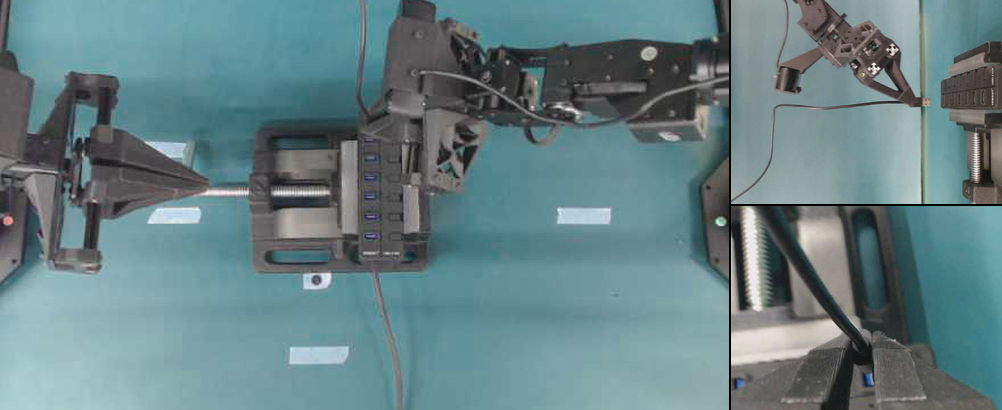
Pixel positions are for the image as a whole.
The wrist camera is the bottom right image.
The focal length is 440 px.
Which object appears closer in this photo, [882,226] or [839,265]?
[839,265]

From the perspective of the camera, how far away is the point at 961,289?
0.288 metres

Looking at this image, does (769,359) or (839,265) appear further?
(839,265)

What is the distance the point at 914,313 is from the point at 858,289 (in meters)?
0.040

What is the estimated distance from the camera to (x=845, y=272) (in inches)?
10.17

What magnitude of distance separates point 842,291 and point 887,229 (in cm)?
5.9

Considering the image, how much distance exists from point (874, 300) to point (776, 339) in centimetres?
8.4

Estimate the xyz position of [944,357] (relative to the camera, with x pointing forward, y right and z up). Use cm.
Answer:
(27.6, 4.9, -3.1)

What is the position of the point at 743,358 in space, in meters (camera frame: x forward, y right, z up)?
(0.217, -0.060, -0.025)

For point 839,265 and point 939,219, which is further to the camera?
point 939,219

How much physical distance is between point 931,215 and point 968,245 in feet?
0.107

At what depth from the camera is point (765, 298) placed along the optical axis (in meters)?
0.238

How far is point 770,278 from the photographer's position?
244 mm

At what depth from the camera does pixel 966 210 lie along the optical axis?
11.92 inches

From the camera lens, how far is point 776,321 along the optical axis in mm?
227

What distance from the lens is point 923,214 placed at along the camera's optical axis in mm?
301

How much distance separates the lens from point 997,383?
10.72 inches
